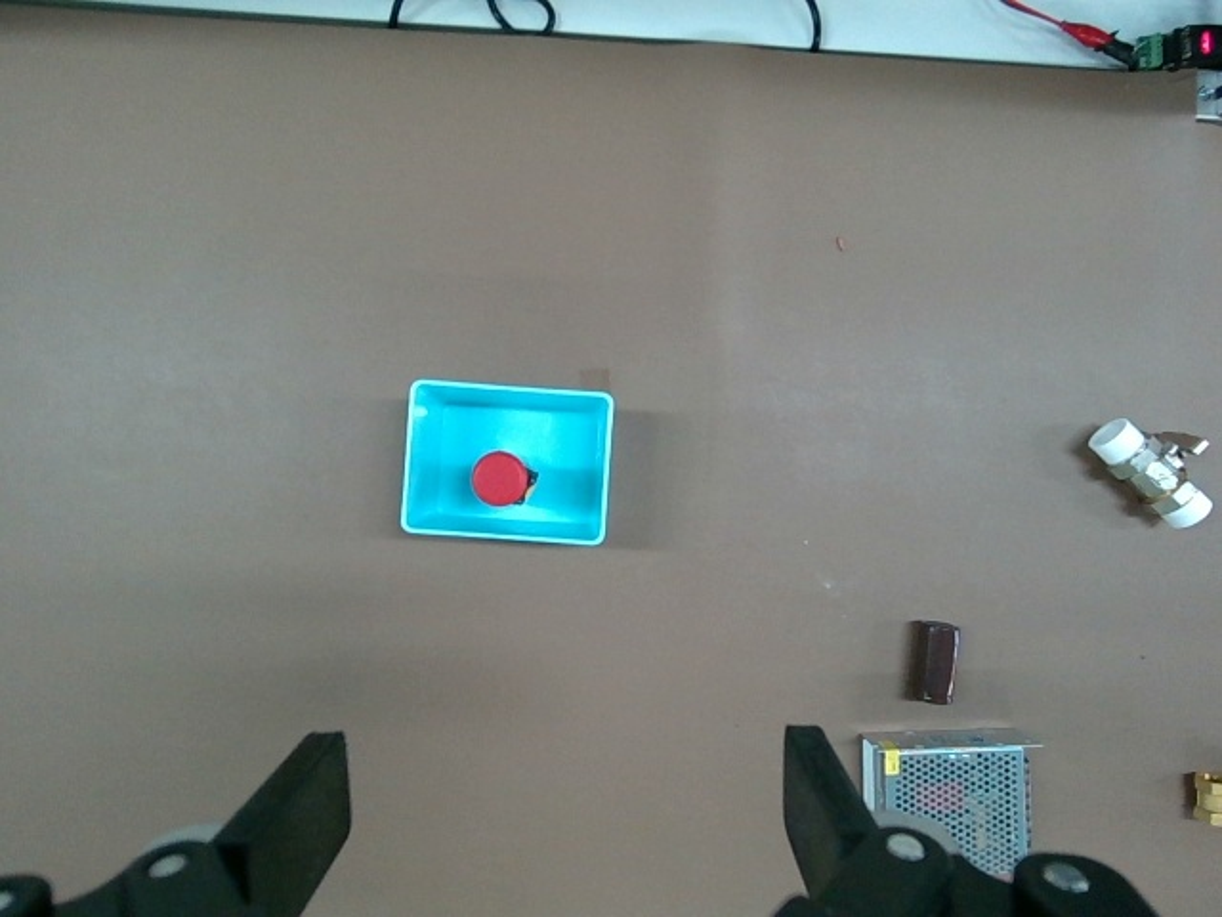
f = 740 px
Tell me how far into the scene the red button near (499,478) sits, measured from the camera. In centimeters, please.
The camera is 48.0cm from the red button near (499,478).

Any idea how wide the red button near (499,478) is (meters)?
I'd say 0.037m.

